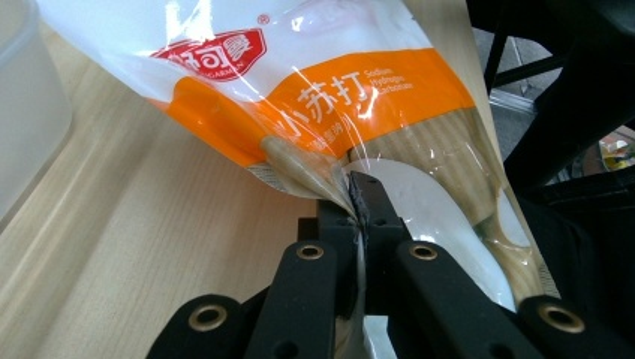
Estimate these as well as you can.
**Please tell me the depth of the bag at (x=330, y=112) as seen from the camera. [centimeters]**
12.6 centimeters.

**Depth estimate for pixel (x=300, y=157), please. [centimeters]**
9.5 centimeters.

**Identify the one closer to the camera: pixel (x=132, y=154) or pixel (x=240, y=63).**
Pixel (x=240, y=63).

